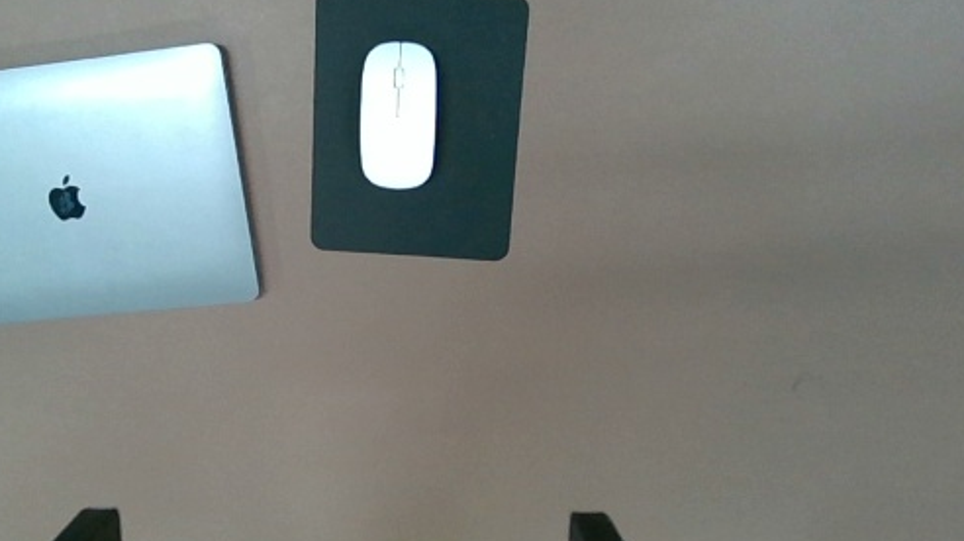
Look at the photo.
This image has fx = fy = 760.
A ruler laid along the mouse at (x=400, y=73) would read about 4.4 in.
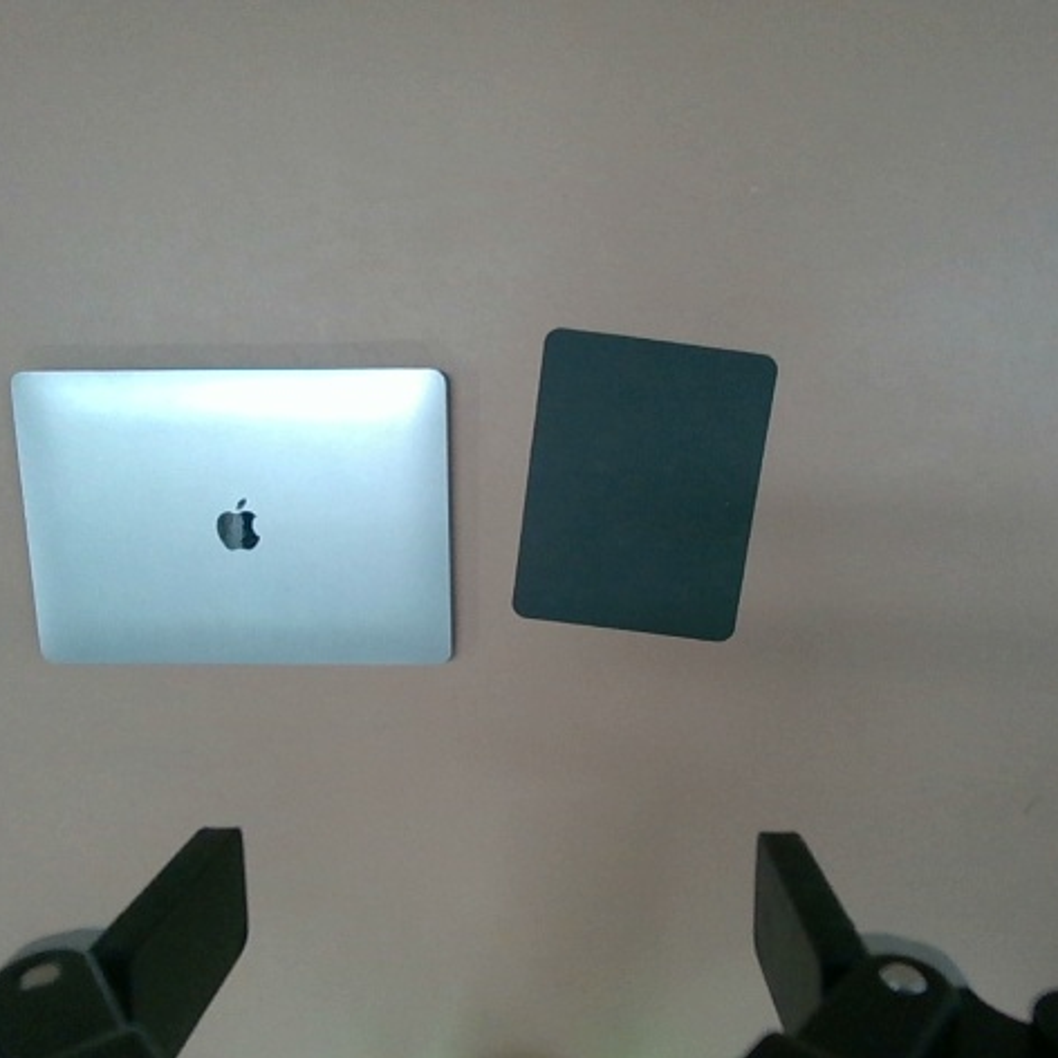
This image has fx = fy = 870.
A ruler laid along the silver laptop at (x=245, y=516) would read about 12.0 in.
